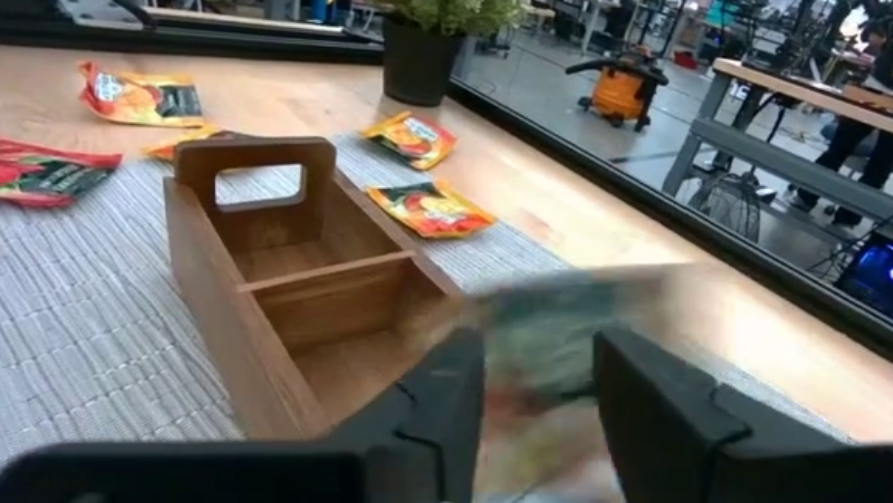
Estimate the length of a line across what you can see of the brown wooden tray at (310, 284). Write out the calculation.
True size ≈ 8.8 cm
Opposite edges: (202, 334), (364, 197)
Size in pixels = sqrt((364 - 202)^2 + (334 - 197)^2) = 212 px
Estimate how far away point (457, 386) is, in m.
0.07
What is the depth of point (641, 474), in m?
0.08
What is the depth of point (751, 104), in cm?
261.6
